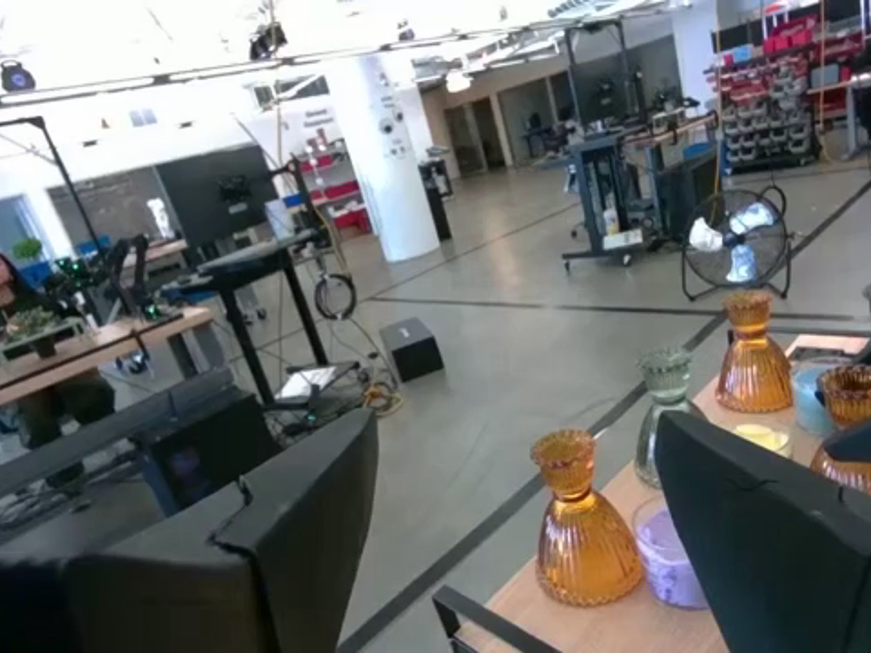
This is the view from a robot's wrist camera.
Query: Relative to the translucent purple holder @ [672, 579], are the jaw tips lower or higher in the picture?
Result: higher
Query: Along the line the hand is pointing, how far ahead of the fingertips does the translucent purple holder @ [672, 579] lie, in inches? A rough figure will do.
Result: about 6 inches
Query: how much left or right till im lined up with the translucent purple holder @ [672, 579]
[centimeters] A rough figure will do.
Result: 10 centimeters right
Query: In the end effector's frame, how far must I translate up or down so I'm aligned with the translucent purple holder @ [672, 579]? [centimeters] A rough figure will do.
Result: 18 centimeters down
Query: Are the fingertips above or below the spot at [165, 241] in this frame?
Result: below
